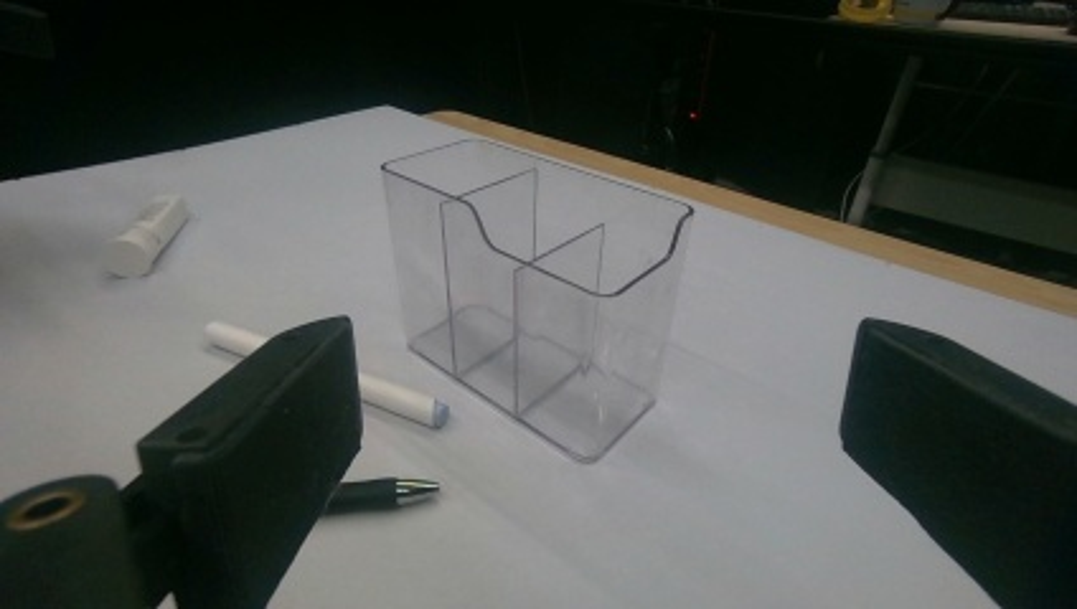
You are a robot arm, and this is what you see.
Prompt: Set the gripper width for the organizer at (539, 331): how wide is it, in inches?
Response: The width of the organizer at (539, 331) is 5.1 inches.

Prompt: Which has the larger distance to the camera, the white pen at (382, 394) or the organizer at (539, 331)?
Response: Of the white pen at (382, 394) and the organizer at (539, 331), the one farther from the camera is the white pen.

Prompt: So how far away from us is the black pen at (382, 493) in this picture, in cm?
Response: Measured from the camera, the black pen at (382, 493) is 21.0 centimetres away.

